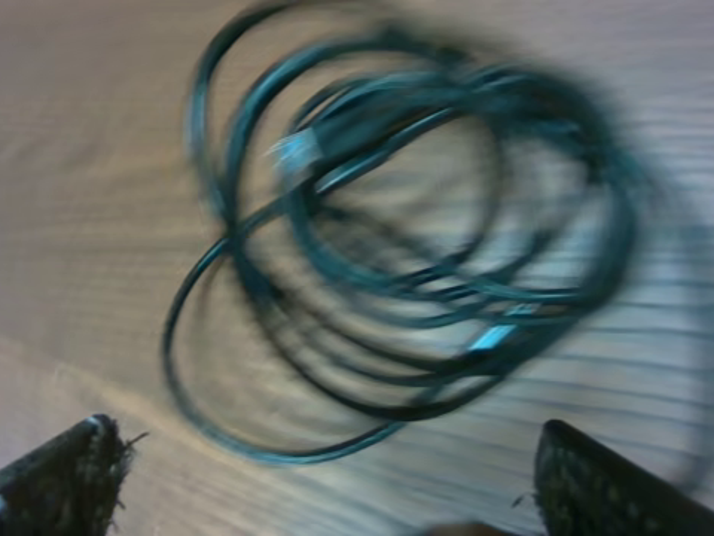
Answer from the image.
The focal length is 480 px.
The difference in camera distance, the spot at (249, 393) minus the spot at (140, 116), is -4.7cm.
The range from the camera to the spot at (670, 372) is 15.6cm.
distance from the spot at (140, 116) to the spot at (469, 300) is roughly 19.7cm
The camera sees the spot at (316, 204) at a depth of 20.9cm.
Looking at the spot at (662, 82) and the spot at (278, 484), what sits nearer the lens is the spot at (662, 82).
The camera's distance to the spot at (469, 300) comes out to 18.1cm.
